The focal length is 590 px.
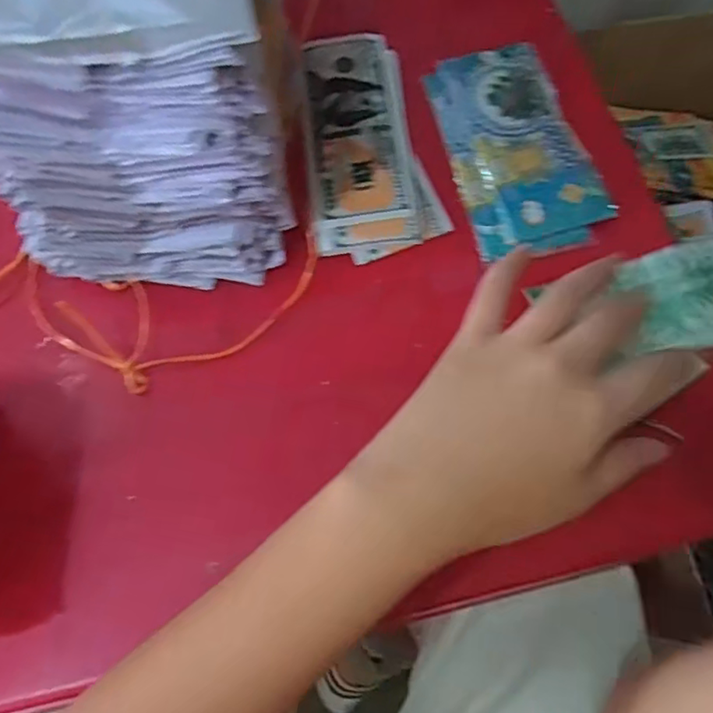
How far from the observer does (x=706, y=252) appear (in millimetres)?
353

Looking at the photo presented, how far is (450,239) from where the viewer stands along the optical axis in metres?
0.362

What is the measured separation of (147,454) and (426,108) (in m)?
0.279

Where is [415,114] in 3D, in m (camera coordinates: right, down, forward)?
(0.039, -0.159, 0.391)

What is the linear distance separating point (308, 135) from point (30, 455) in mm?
253

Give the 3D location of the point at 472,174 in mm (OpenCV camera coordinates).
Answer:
(73, -114, 372)

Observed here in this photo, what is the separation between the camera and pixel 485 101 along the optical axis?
0.386m

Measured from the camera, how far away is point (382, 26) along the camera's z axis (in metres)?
0.417

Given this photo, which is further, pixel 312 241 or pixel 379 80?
pixel 379 80

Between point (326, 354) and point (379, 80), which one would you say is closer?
point (326, 354)

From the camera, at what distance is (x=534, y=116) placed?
0.383m

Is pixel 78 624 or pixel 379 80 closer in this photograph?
pixel 78 624

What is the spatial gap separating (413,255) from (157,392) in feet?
0.559

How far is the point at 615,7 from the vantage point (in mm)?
753

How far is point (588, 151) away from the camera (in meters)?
0.368

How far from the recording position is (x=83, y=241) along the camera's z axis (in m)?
0.335

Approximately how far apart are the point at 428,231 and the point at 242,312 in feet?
0.405

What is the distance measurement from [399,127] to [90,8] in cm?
19.9

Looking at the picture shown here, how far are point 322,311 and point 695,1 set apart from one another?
784mm

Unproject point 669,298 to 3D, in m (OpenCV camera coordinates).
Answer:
(0.177, -0.033, 0.336)

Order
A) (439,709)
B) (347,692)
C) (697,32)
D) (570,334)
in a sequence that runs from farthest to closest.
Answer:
(697,32) > (347,692) > (439,709) > (570,334)

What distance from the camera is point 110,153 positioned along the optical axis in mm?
284

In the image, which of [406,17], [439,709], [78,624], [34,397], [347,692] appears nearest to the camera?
[78,624]
